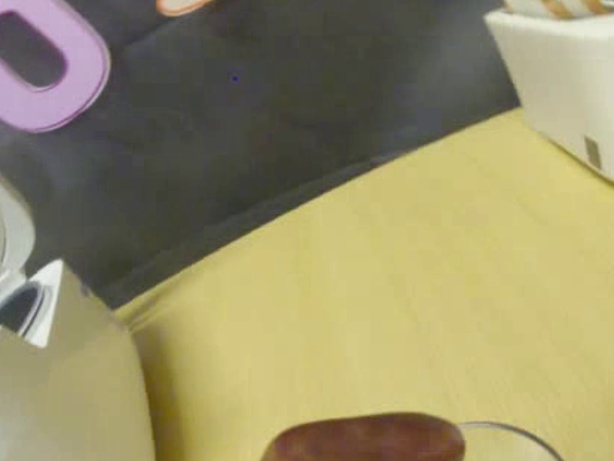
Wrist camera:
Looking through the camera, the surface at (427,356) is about 31 centimetres away.
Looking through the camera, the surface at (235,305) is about 49 centimetres away.
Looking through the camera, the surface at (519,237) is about 37 centimetres away.
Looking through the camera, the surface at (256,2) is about 58 centimetres away.
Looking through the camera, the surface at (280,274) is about 50 centimetres away.
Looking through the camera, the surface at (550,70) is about 37 centimetres away.
